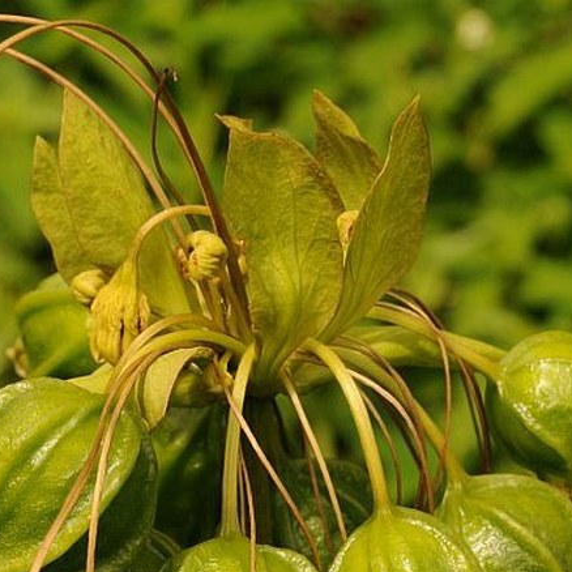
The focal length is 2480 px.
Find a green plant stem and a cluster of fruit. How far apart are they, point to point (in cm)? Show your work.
Green plant stem: at (234, 449), depth ≈ 33.2 cm
Cluster of fruit: at (238, 491), depth ≈ 35.6 cm
Gap in the image plane ≈ 0.6 cm
Depth gap = 35.6 − 33.2 = 2.4 cm
Straight-line distance = √(gap in the image plane² + depth gap²) = √(0.6² + 2.4²) = 2.5 cm
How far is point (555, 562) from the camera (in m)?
0.34
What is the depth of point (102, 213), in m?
0.35
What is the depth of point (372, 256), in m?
0.34
